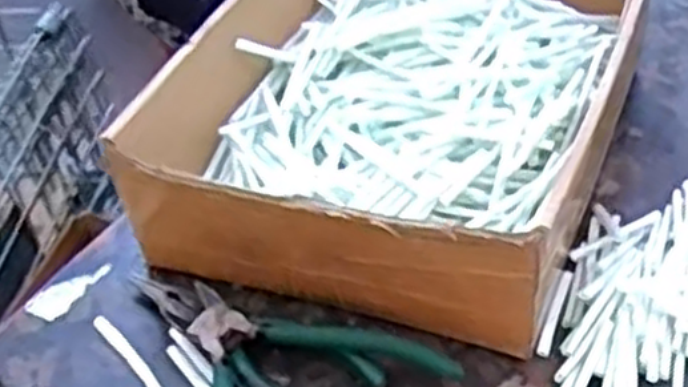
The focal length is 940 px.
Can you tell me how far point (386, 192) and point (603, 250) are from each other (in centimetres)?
13.1

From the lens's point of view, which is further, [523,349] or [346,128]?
[346,128]

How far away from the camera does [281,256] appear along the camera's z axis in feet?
1.648

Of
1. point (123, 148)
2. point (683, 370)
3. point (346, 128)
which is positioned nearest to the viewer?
point (683, 370)

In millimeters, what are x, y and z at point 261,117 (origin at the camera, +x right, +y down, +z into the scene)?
(-49, -46, 601)

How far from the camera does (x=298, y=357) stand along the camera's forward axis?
19.83 inches

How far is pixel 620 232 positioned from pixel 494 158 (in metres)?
0.087

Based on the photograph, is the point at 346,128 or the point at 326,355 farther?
the point at 346,128

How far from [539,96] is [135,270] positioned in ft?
0.874

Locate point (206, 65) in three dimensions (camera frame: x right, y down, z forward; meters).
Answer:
(-0.079, -0.074, 0.580)

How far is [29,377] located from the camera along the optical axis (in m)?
0.505

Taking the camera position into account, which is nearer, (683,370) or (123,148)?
(683,370)

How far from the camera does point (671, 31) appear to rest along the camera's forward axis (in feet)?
2.348

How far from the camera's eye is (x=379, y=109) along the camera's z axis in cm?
61.2

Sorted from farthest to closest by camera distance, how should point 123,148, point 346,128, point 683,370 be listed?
point 346,128 → point 123,148 → point 683,370

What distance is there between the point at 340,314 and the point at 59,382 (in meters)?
0.148

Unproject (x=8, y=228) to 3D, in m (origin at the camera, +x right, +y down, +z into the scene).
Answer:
(-0.346, 0.039, 1.049)

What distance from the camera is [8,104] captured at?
107.5cm

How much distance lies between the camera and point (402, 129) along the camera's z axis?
589 mm

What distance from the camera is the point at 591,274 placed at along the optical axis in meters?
0.513

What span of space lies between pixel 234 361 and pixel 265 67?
0.729 ft

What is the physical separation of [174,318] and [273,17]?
0.229 m

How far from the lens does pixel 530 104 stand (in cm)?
58.7
